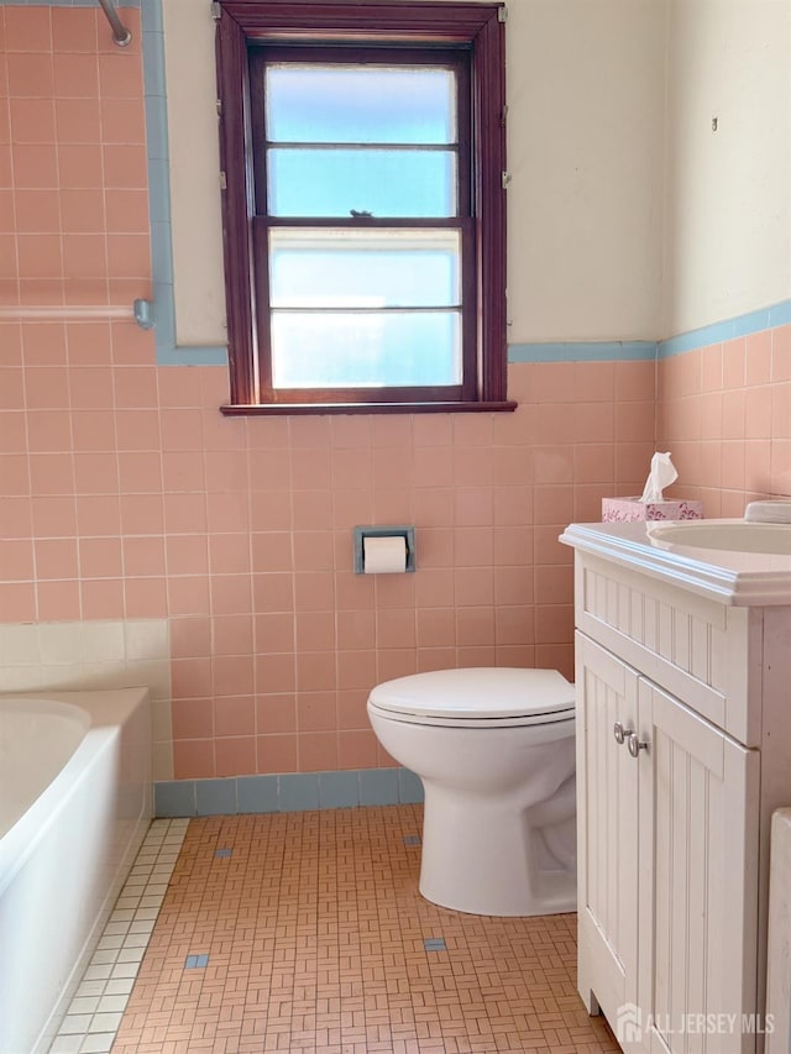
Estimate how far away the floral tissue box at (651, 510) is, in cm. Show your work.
Edges: (601, 510), (701, 510)
Actual size ≈ 24.1 cm
Size in the image = 701 - 601 = 100 px
Focal length ≈ 820 px
Distance from the camera = focal length × actual size / size in the image = 820 × 24.1 / 100 = 197.6 cm
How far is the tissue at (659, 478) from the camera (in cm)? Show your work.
Edges: (668, 452), (655, 503)
Actual size ≈ 12.7 cm
Size in the image = √((668 - 655)² + (503 - 452)²) = 53 px
Distance from the camera = focal length × actual size / size in the image = 820 × 12.7 / 53 = 196.5 cm
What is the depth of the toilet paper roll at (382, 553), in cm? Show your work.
Edges: (363, 555), (407, 555)
Actual size ≈ 11.8 cm
Size in the image = 407 - 363 = 44 px
Distance from the camera = focal length × actual size / size in the image = 820 × 11.8 / 44 = 219.9 cm
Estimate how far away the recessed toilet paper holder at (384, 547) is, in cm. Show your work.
Edges: (353, 549), (415, 549)
Actual size ≈ 17.1 cm
Size in the image = 415 - 353 = 62 px
Distance from the camera = focal length × actual size / size in the image = 820 × 17.1 / 62 = 226.2 cm
